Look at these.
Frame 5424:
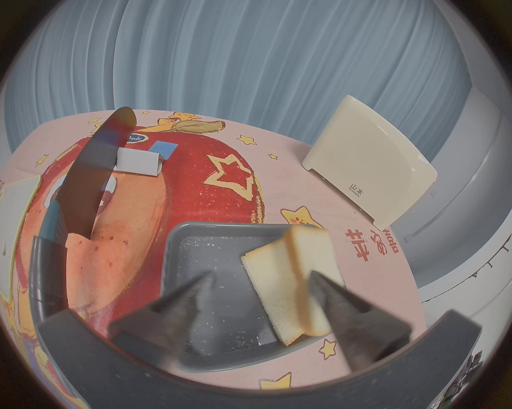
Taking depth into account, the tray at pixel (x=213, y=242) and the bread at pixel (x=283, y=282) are 64mm apart.
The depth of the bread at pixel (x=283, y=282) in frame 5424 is 98mm.
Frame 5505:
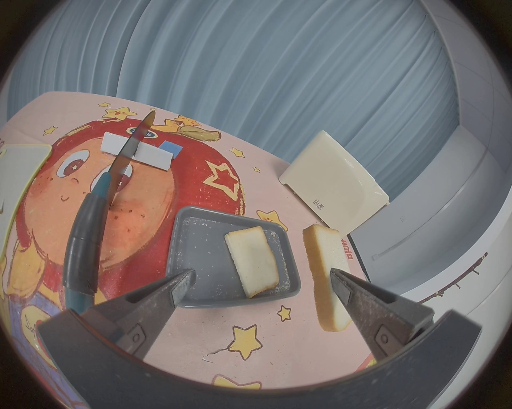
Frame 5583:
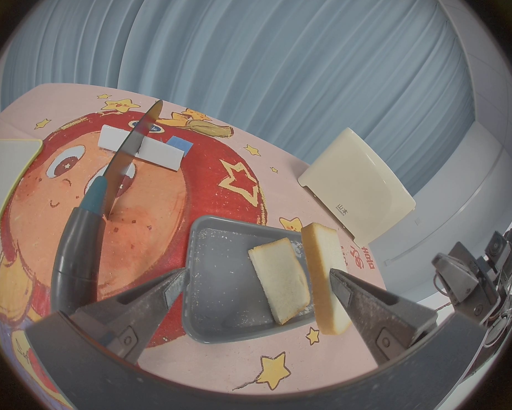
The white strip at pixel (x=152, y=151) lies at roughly 145mm from the camera.
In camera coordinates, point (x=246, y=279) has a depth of 125mm.
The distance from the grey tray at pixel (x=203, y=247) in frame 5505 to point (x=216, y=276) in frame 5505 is 34mm.
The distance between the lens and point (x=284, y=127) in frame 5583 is 835mm.
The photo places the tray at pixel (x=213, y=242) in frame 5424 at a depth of 113mm.
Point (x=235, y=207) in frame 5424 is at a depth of 152mm.
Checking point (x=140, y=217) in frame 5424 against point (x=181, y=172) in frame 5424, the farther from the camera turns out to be point (x=181, y=172) in frame 5424.
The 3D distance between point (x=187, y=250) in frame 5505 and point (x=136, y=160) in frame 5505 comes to 161mm.
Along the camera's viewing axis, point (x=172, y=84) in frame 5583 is 590mm out.
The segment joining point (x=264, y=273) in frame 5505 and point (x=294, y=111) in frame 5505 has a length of 949mm.
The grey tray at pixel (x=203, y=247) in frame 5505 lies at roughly 142mm from the camera.
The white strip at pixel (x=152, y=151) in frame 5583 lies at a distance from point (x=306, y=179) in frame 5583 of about 289mm.
